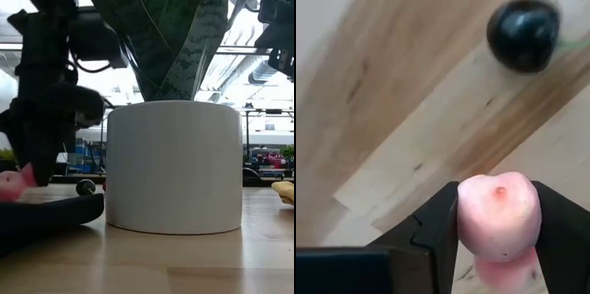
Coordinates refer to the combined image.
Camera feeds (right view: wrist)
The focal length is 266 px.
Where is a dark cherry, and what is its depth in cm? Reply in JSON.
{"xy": [523, 35], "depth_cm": 8.6}
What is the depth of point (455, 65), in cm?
10.5
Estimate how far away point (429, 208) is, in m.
0.079
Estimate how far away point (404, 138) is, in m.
0.115
